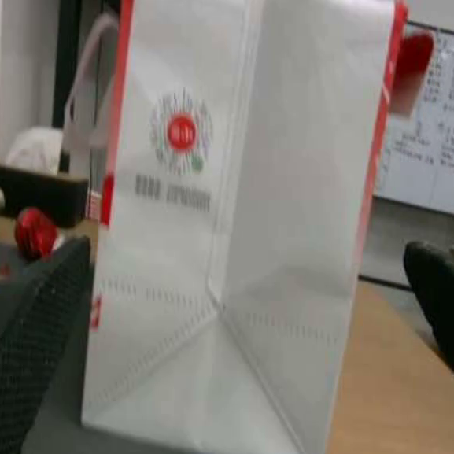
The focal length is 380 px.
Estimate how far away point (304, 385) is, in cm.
28.6
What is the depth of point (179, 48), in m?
0.261
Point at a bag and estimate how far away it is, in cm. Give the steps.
Location: (227, 263)
Opposite edges: (106, 187), (364, 234)
Size in pixels = sqrt((364 - 106)**2 + (234 - 187)**2) = 262 px
Physical size ~ 18.4 cm
Distance from the camera = focal length * physical size / size in pixels = 380 * 18.4 / 262 = 26.7 cm
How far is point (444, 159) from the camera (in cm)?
257.9
